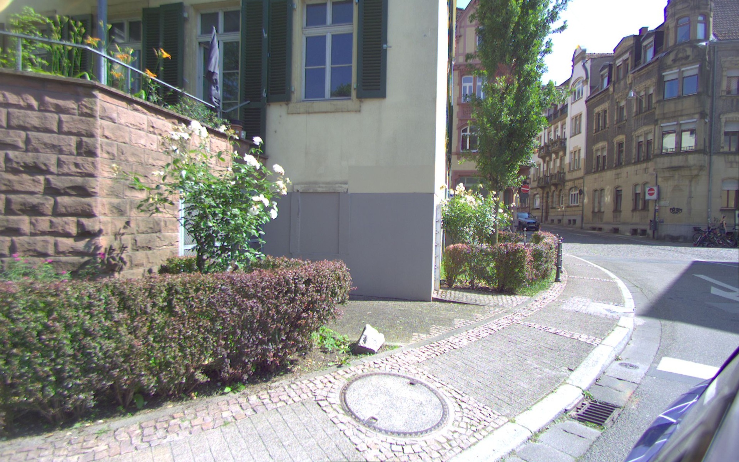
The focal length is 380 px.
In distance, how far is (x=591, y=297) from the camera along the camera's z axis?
6.90m

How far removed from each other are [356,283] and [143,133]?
378cm

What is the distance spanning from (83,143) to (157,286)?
163cm

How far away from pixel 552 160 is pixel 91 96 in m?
48.0

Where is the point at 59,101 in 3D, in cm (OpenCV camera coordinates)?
(-279, -109, 349)

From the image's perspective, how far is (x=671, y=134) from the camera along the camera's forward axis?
28.4 m

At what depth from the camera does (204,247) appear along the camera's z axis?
3389 millimetres

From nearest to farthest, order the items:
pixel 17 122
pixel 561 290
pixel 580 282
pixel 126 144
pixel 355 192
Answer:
pixel 17 122 → pixel 126 144 → pixel 355 192 → pixel 561 290 → pixel 580 282

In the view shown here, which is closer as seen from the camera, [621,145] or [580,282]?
[580,282]

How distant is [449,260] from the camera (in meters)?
7.25

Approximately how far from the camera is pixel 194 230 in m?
3.21

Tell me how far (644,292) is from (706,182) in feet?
73.7

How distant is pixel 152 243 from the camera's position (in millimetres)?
4288

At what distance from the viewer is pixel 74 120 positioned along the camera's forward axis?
3.55 m

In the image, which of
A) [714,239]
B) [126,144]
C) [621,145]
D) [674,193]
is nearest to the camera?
[126,144]

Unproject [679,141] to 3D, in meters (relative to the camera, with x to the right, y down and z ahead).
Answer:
(20.02, -5.22, 24.33)

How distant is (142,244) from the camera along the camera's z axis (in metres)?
4.11

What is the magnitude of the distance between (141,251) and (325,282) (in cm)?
310

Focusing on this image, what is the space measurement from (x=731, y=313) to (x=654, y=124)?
2608 cm

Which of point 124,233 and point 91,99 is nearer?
point 91,99

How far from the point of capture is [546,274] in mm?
7994

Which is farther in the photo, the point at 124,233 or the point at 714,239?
the point at 714,239

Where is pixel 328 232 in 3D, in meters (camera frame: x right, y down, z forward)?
(-0.63, 0.10, 6.62)
